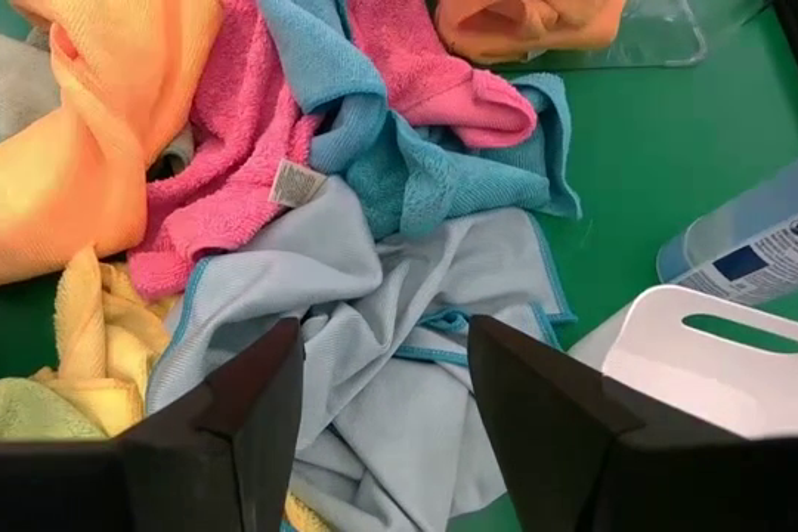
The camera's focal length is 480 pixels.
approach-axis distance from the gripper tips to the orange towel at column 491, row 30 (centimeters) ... 28.4
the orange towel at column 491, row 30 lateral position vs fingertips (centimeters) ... 10.0 to the right
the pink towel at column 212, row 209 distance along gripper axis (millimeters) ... 166
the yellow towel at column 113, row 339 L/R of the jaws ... left
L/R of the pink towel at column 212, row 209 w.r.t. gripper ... left
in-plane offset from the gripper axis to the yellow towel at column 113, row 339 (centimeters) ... 13.0 to the left, then 7.1 down
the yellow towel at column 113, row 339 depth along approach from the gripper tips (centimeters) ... 12.8
